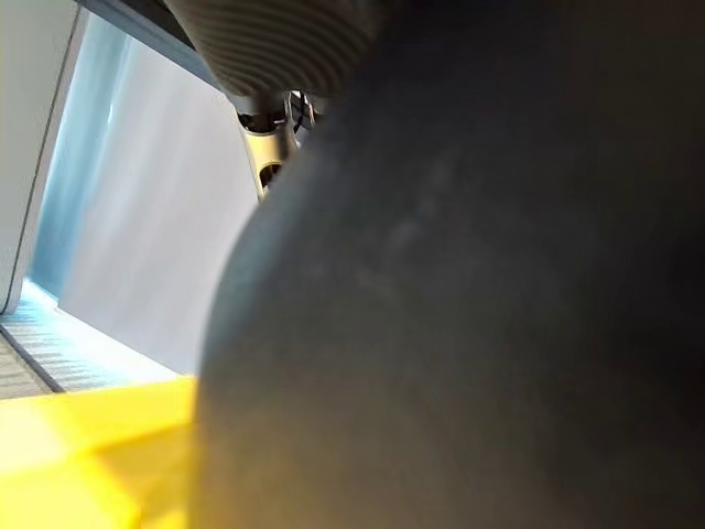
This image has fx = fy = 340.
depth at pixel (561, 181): 4.4 cm
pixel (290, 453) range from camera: 5.4 cm
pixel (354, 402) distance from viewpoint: 5.0 cm
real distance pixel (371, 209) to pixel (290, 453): 4.0 cm
